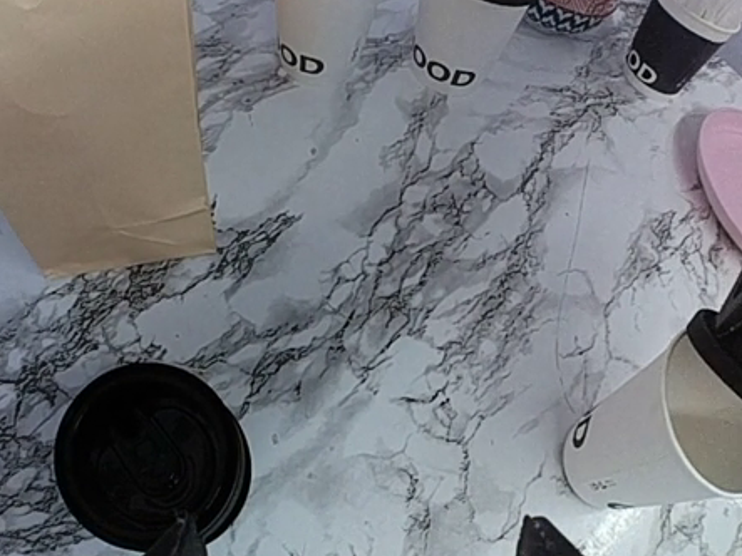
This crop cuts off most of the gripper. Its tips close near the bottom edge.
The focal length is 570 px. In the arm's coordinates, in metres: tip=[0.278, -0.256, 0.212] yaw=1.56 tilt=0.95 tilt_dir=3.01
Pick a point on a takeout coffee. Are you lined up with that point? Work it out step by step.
Takeout coffee: pixel (471, 2)
Where the gripper would land if it went straight down: (300, 547)
Gap right in the image ≈ 0.094 m
Gap up in the image ≈ 0.317 m
Image right, in the arm's axes = (cos(yaw), sin(yaw)) = (cos(1.56), sin(1.56)) = (0.011, 1.000)
Image up, in the arm's axes = (-sin(yaw), cos(yaw)) = (-1.000, 0.011)
Move = gap right * image right + gap up * image up = 0.094 * (0.011, 1.000) + 0.317 * (-1.000, 0.011) = (-0.316, 0.097) m
New position = tip + move = (0.278, -0.256) + (-0.316, 0.097) = (-0.038, -0.159) m
Distance to move = sqrt((-0.316)^2 + 0.097^2) = 0.331 m
Lined up (within 0.02 m)? 0.331 >= 0.02, so no
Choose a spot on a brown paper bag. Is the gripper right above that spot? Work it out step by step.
Brown paper bag: pixel (46, 47)
Where the gripper would land if it went straight down: (300, 547)
Gap right in the image ≈ -0.110 m
Gap up in the image ≈ 0.154 m
Image right, in the arm's axes = (cos(yaw), sin(yaw)) = (cos(1.56), sin(1.56)) = (0.011, 1.000)
Image up, in the arm's axes = (-sin(yaw), cos(yaw)) = (-1.000, 0.011)
Move = gap right * image right + gap up * image up = -0.110 * (0.011, 1.000) + 0.154 * (-1.000, 0.011) = (-0.155, -0.108) m
New position = tip + move = (0.278, -0.256) + (-0.155, -0.108) = (0.123, -0.364) m
Distance to move = sqrt((-0.155)^2 + (-0.108)^2) = 0.189 m
Lined up (within 0.02 m)? 0.189 >= 0.02, so no
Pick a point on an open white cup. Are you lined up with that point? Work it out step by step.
Open white cup: pixel (655, 432)
Where the gripper would land if it went straight down: (300, 547)
Gap right in the image ≈ 0.150 m
Gap up in the image ≈ 0.040 m
Image right, in the arm's axes = (cos(yaw), sin(yaw)) = (cos(1.56), sin(1.56)) = (0.011, 1.000)
Image up, in the arm's axes = (-sin(yaw), cos(yaw)) = (-1.000, 0.011)
Move = gap right * image right + gap up * image up = 0.150 * (0.011, 1.000) + 0.040 * (-1.000, 0.011) = (-0.038, 0.150) m
New position = tip + move = (0.278, -0.256) + (-0.038, 0.150) = (0.240, -0.106) m
Distance to move = sqrt((-0.038)^2 + 0.150^2) = 0.155 m
Lined up (within 0.02 m)? 0.155 >= 0.02, so no
